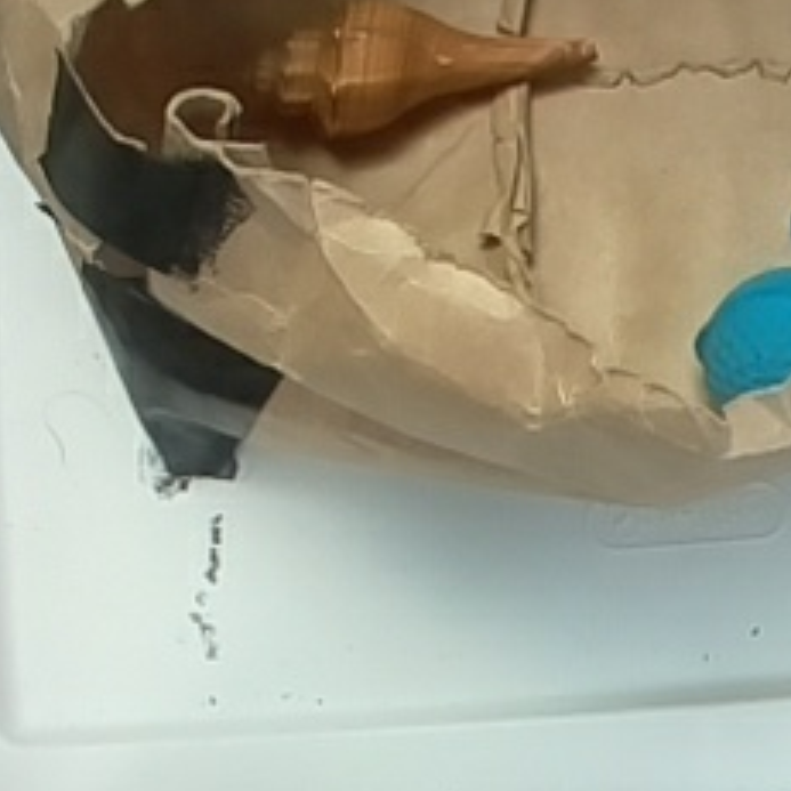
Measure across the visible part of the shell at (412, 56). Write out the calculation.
True size ≈ 2.5 cm
Opposite edges: (396, 3), (429, 108)
Size in the image = √((429 - 396)² + (108 - 3)²) = 110 px
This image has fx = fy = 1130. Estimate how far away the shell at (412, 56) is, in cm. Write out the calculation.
Depth = focal length × true size / size in the image = 1130 × 2.5 / 110 = 25.7 cm
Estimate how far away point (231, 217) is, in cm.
16.5
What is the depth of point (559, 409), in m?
0.16
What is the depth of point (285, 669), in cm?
28.3
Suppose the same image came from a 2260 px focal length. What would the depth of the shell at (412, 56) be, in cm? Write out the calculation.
Depth = focal length × true size / size in the image = 2260 × 2.5 / 110 = 51.4 cm
